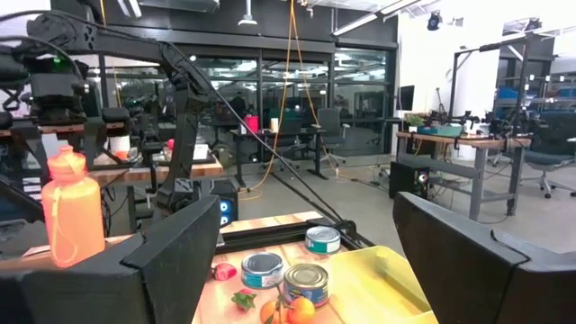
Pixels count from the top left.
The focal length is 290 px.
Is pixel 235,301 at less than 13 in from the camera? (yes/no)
No.
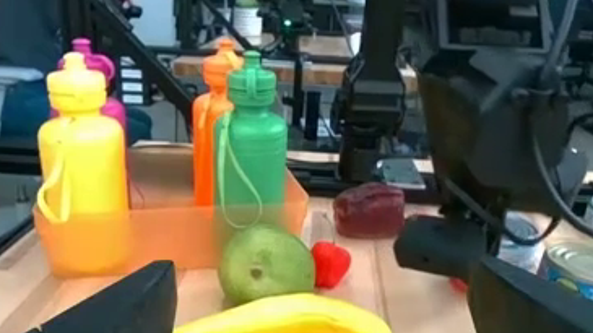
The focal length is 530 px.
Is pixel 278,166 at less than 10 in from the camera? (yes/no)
No.
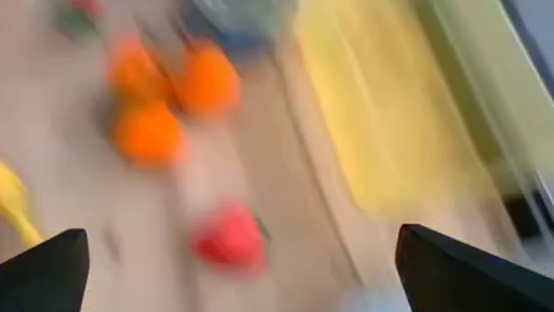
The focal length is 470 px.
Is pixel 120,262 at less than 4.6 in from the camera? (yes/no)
No.
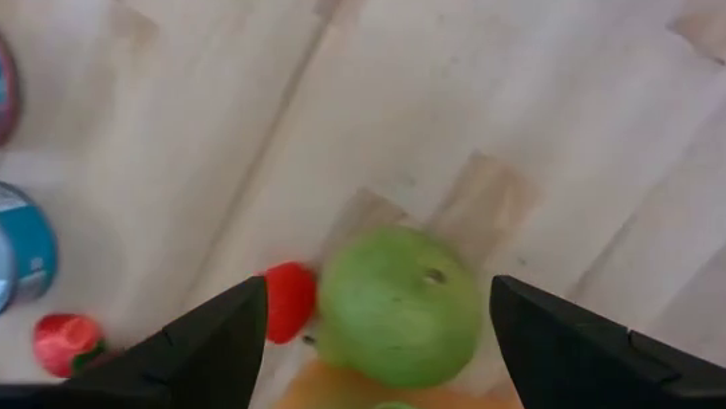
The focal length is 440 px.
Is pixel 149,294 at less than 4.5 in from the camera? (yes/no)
No.
